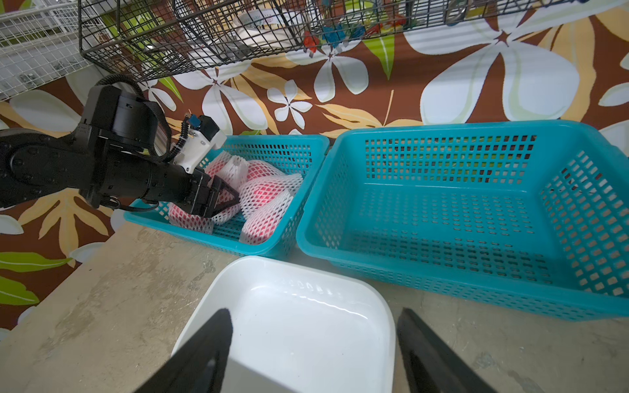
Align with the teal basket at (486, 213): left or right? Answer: right
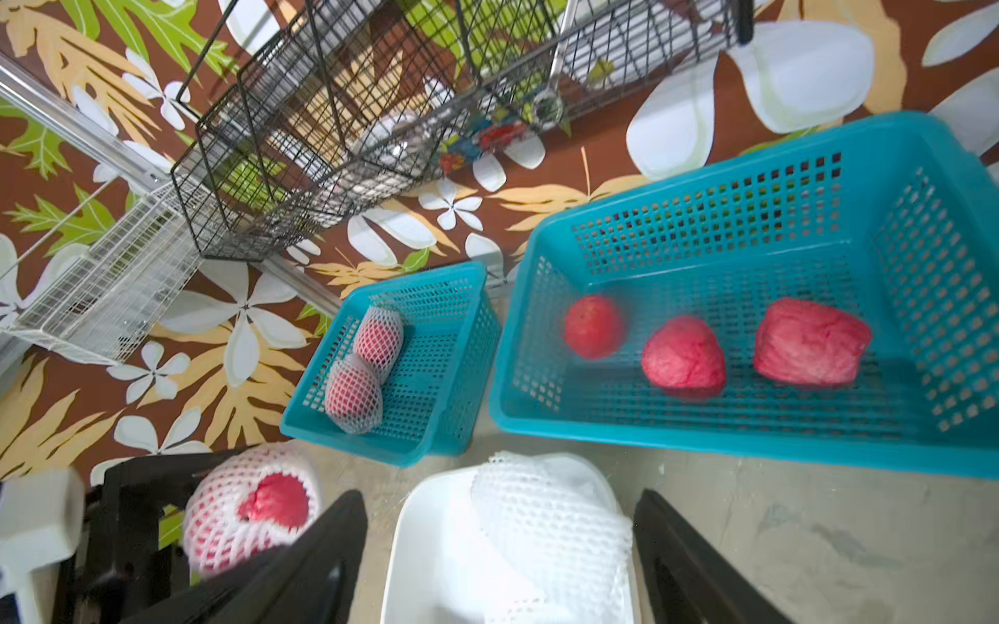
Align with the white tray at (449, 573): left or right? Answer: left
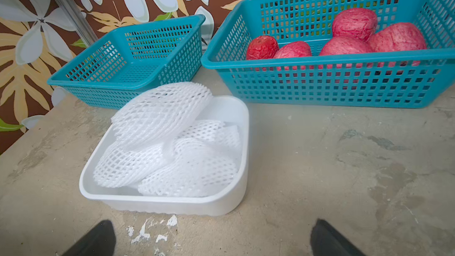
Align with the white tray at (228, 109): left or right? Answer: right
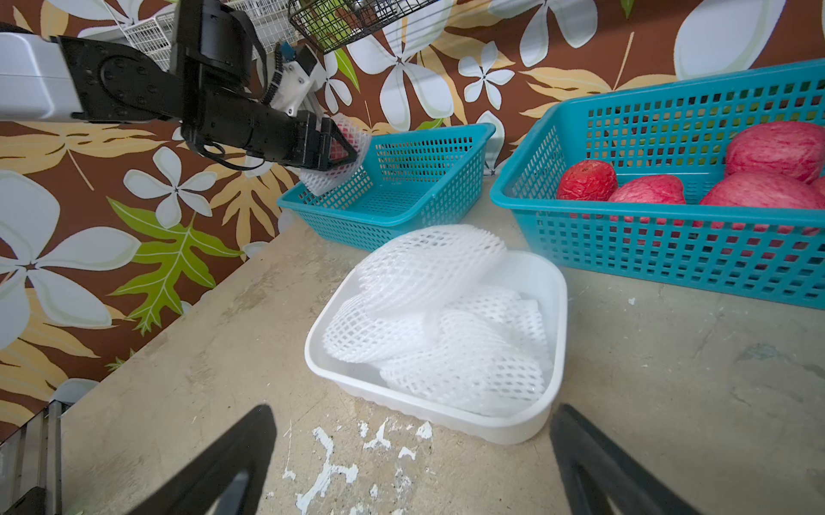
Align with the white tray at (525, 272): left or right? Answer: right
